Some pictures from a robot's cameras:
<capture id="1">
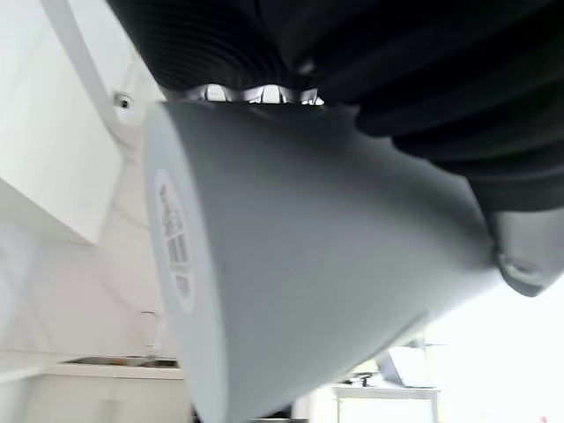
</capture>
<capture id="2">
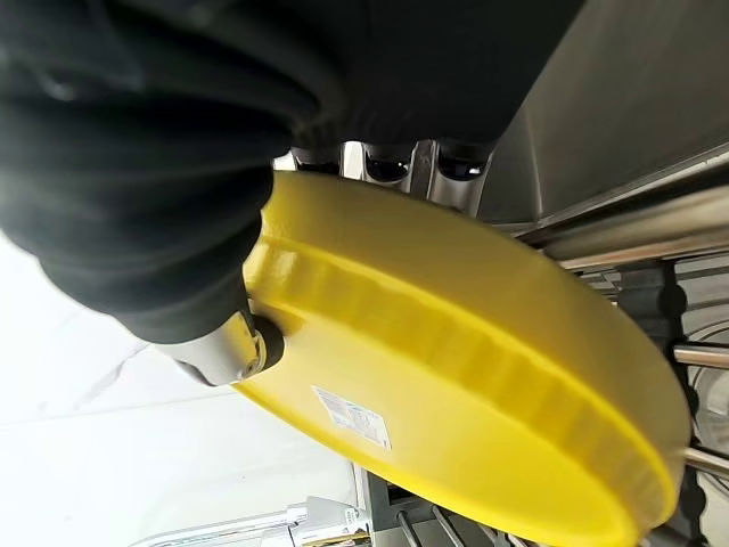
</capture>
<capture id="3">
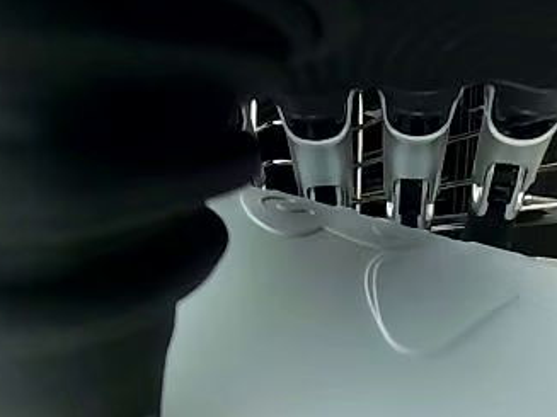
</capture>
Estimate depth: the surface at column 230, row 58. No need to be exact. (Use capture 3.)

I'd estimate 56 mm.

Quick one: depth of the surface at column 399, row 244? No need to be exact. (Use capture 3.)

Depth: 111 mm.

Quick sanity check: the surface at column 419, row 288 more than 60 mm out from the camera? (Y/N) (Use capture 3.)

Y

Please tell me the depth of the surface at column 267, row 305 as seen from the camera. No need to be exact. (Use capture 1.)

Roughly 69 mm from the viewpoint.

